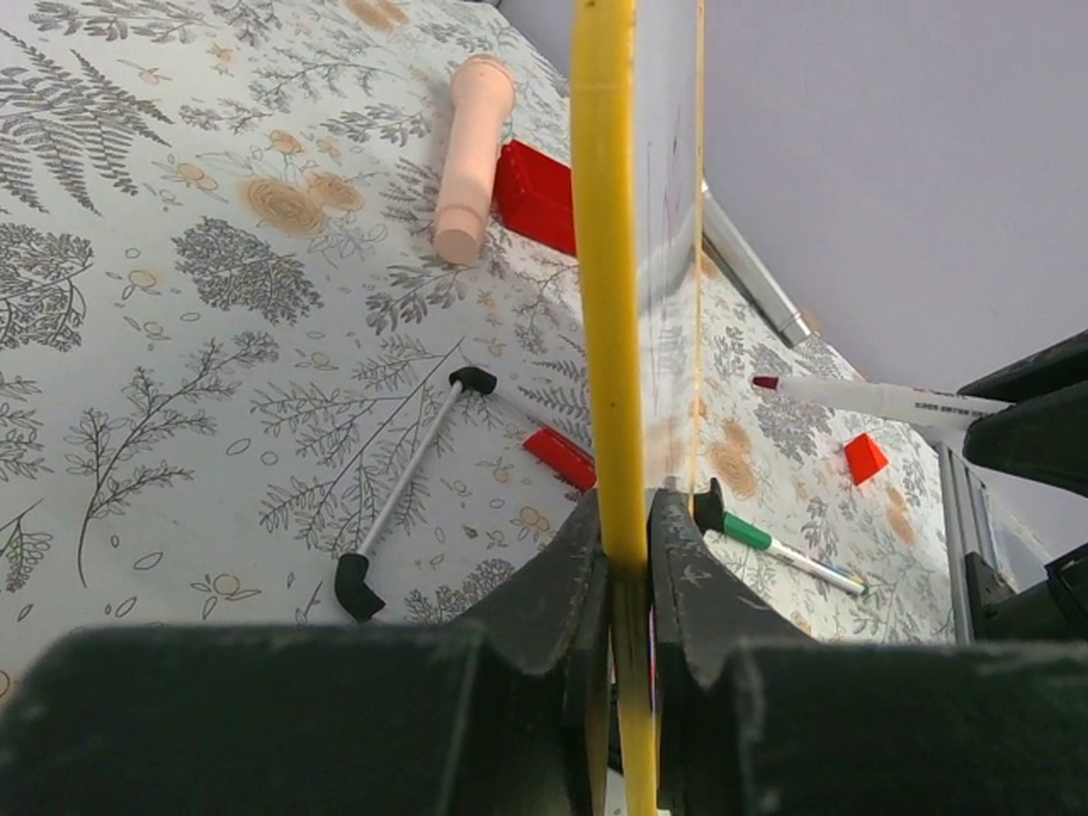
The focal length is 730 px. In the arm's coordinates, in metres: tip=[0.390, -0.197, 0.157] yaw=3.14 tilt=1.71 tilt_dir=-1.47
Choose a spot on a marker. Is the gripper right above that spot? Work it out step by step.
Marker: pixel (743, 531)
Where the gripper would land: (337, 770)
Offset right in the picture ≈ 0.195 m
Offset up in the picture ≈ 0.198 m
Picture right, in the arm's axes = (cos(yaw), sin(yaw)) = (cos(3.14), sin(3.14)) = (-1.000, 0.002)
Picture up, in the arm's axes = (-sin(yaw), cos(yaw)) = (-0.002, -1.000)
Move = offset right · picture right + offset up · picture up = 0.195 · (-1.000, 0.002) + 0.198 · (-0.002, -1.000) = (-0.195, -0.198) m
Target = tip + move = (0.390, -0.197) + (-0.195, -0.198) = (0.195, -0.395) m
Distance to move = √((-0.195)² + (-0.198)²) = 0.278 m
Lined up (within 0.02 m)? 0.278 ≥ 0.02, so no
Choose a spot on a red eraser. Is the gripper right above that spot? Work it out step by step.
Red eraser: pixel (532, 177)
Where the gripper would land: (337, 770)
Offset right in the picture ≈ 0.000 m
Offset up in the picture ≈ 0.421 m
Picture right, in the arm's axes = (cos(yaw), sin(yaw)) = (cos(3.14), sin(3.14)) = (-1.000, 0.002)
Picture up, in the arm's axes = (-sin(yaw), cos(yaw)) = (-0.002, -1.000)
Move = offset right · picture right + offset up · picture up = 0.000 · (-1.000, 0.002) + 0.421 · (-0.002, -1.000) = (-0.001, -0.421) m
Target = tip + move = (0.390, -0.197) + (-0.001, -0.421) = (0.389, -0.618) m
Distance to move = √((-0.001)² + (-0.421)²) = 0.421 m
Lined up (within 0.02 m)? 0.421 ≥ 0.02, so no
